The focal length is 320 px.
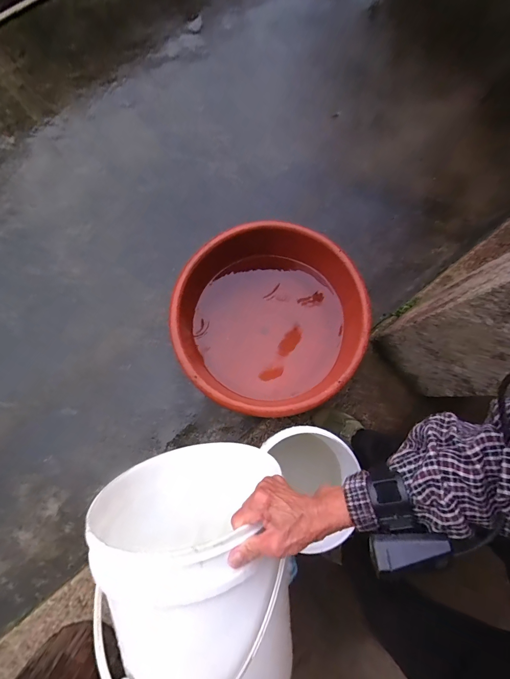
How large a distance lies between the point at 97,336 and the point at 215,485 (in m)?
0.809

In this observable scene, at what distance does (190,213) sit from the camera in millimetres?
1387

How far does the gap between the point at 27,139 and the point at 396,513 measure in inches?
71.42

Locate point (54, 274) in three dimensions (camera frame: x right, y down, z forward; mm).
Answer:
(-735, -239, 1170)

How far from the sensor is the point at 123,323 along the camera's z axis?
1128 millimetres

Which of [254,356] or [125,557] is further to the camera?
[254,356]

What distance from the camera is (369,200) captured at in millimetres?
1204

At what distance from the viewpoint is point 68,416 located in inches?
43.03

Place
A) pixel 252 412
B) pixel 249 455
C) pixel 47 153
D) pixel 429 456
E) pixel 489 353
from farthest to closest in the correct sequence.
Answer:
pixel 47 153 > pixel 252 412 > pixel 489 353 > pixel 249 455 > pixel 429 456

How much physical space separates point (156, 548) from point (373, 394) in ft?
2.647

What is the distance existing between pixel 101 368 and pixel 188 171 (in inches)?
34.41

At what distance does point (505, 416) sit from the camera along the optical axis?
0.276 meters

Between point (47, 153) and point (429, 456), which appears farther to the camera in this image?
point (47, 153)

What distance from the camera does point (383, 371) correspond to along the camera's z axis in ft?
3.472

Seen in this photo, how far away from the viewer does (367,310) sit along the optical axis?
2.872 ft

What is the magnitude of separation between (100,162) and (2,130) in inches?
16.57

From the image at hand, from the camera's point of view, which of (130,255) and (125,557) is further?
(130,255)

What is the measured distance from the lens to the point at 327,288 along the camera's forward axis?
1.044 meters

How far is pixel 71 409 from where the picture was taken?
109.4 centimetres

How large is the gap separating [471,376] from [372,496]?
604 millimetres

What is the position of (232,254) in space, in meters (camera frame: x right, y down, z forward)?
(-0.072, -0.274, 1.027)

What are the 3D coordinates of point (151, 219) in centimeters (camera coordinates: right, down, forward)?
(-44.4, -51.3, 135.8)

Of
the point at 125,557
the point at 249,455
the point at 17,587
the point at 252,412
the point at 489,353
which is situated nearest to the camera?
the point at 125,557
